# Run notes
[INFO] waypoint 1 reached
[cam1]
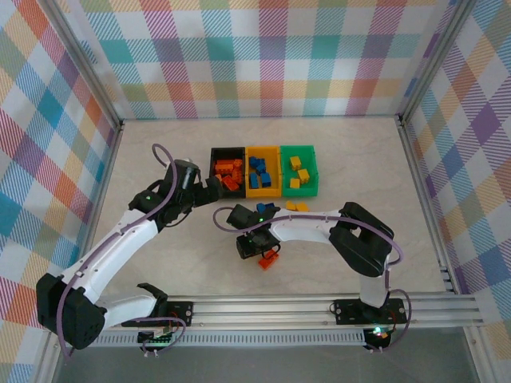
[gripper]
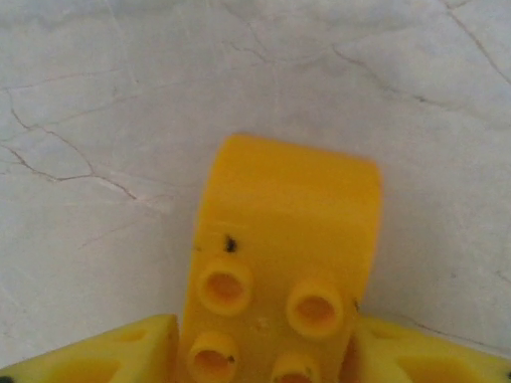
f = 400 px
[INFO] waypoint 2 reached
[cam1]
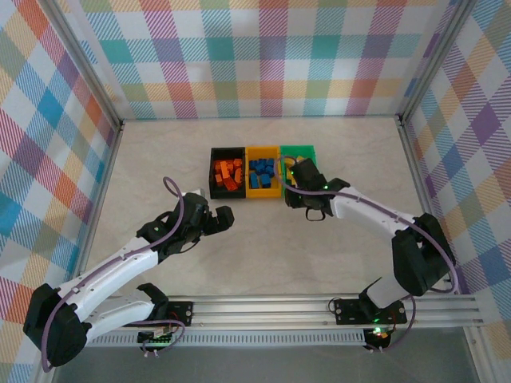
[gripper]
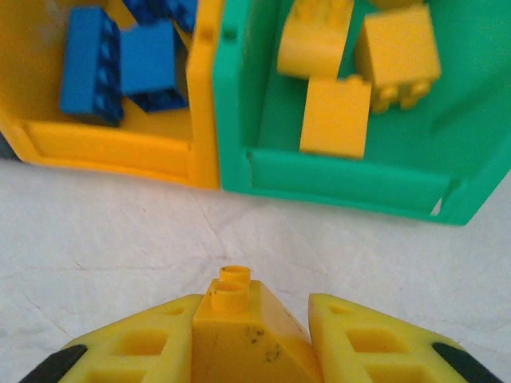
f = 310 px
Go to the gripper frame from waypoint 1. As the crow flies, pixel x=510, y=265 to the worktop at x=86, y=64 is 10 cm.
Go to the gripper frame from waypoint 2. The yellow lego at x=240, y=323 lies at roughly 7 cm from the camera.
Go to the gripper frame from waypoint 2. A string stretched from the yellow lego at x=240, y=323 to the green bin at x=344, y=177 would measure 10 cm.
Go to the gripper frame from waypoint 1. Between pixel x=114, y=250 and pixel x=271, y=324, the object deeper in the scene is pixel x=114, y=250.
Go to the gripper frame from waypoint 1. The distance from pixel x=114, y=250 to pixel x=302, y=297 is 5 cm.
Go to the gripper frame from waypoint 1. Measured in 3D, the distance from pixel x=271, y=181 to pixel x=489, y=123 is 4 cm.
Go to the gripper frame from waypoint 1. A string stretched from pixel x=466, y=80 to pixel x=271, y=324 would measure 6 cm.
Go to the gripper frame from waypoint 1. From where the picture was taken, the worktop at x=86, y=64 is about 9 cm away.
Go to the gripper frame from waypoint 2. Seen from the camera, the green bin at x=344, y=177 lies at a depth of 15 cm.
